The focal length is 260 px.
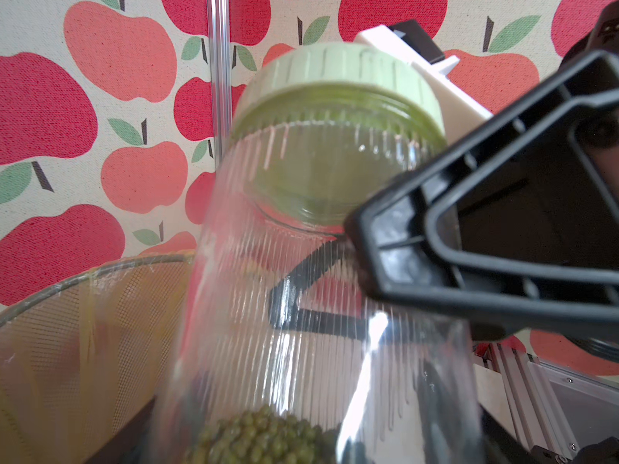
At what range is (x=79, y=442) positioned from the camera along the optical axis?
0.869ft

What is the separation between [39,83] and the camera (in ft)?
1.184

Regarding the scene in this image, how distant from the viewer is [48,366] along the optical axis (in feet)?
0.753

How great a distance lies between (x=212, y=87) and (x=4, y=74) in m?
0.361

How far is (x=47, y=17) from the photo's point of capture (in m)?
0.354

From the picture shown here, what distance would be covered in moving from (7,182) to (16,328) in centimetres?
26.4

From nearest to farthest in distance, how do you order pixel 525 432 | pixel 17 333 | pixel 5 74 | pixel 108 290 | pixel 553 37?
pixel 17 333
pixel 108 290
pixel 5 74
pixel 553 37
pixel 525 432

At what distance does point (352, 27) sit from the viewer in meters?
0.489

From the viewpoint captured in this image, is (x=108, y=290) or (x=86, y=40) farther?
(x=86, y=40)

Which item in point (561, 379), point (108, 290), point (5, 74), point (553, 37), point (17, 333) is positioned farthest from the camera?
point (561, 379)

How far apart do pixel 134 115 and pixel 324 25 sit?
401mm

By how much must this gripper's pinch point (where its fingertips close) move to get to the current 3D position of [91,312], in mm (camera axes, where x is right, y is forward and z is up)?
(-216, 163, -25)

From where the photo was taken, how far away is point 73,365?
0.250 meters

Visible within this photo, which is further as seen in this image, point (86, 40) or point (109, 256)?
point (109, 256)

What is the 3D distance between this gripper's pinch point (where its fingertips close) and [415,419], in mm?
45

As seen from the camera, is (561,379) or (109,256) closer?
(109,256)

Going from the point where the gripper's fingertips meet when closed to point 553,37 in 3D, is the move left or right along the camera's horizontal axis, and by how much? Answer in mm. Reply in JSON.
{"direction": "right", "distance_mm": 372}

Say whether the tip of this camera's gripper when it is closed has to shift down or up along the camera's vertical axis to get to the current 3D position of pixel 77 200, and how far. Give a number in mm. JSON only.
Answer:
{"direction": "up", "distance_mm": 98}

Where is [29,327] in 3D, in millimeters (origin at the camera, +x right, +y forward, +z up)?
(-232, 217, -74)

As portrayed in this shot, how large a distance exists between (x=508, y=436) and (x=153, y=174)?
63.2 cm

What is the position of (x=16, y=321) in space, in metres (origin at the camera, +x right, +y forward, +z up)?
(-0.235, 0.210, -0.067)

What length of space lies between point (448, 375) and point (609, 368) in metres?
0.770

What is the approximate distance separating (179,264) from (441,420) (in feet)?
0.973

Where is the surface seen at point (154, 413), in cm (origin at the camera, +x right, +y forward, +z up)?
(-3.8, 6.5, -4.2)

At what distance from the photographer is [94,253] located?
47.2 cm

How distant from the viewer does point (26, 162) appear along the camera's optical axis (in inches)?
14.38

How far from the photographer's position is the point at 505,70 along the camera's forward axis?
1.387ft
